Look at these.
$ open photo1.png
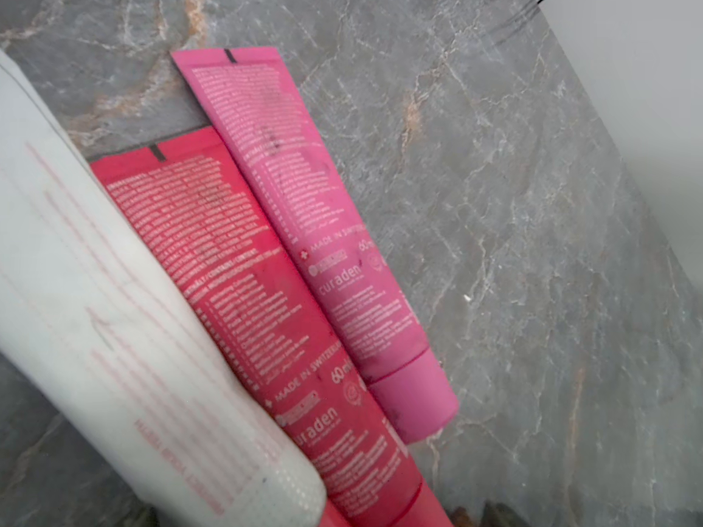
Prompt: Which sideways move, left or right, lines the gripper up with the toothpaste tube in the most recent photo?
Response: Left

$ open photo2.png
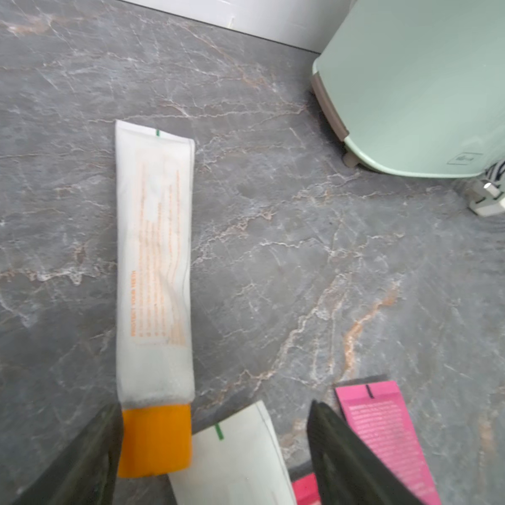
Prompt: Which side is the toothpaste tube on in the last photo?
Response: Left

